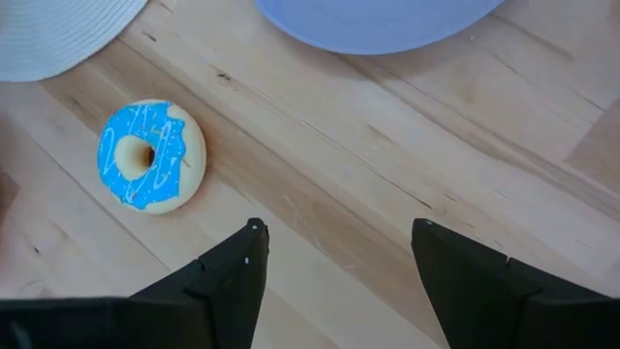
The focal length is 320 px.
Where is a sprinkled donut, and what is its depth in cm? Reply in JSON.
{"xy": [151, 155], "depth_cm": 23.5}
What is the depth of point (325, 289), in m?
0.21
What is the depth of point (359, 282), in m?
0.20
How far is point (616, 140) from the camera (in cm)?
17.1
